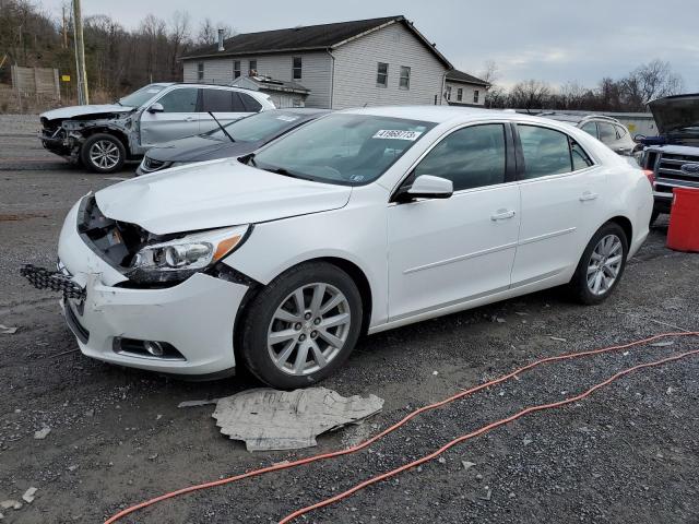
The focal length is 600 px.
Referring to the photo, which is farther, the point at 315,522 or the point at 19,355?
the point at 19,355

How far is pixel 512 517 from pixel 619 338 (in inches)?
100.0

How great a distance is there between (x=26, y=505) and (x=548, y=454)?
8.01ft

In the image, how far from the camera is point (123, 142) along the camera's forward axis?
11.8 m

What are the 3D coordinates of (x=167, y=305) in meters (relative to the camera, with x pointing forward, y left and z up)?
(2.94, 0.90, -0.21)

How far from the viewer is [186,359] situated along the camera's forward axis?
121 inches

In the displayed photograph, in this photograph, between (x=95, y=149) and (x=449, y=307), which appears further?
(x=95, y=149)

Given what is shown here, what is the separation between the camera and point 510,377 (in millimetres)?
3889

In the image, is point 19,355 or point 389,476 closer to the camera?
point 389,476

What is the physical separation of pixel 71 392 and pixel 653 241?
8.01 meters

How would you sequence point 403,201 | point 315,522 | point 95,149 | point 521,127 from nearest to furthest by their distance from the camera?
point 315,522 < point 403,201 < point 521,127 < point 95,149

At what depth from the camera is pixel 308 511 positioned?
8.36 feet

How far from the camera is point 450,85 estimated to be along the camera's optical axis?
1841 inches

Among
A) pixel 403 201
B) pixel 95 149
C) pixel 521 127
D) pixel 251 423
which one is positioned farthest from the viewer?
pixel 95 149

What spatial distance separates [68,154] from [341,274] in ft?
32.5

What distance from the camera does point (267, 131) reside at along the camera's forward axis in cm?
818

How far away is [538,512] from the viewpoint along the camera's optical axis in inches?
104

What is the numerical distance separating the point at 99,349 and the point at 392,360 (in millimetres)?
1840

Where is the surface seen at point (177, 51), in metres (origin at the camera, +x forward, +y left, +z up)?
(65.69, 18.97, 23.18)

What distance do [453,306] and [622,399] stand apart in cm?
120

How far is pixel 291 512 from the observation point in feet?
8.32

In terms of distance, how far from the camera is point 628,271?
673 centimetres

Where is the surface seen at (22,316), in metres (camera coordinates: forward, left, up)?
(4.39, 2.41, -0.40)
